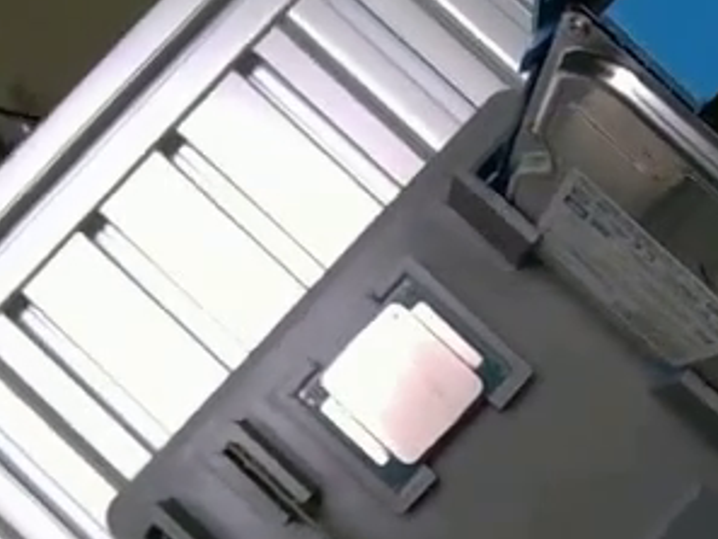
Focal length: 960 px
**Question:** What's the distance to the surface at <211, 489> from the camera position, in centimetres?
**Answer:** 31.9 cm.

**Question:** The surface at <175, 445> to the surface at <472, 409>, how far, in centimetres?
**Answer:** 10.2 cm.

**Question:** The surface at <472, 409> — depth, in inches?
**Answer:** 12.4 in.

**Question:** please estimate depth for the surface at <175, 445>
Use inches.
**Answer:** 12.7 in.

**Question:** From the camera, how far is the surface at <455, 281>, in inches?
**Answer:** 12.9 in.

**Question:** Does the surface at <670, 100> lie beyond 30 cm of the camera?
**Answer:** No.

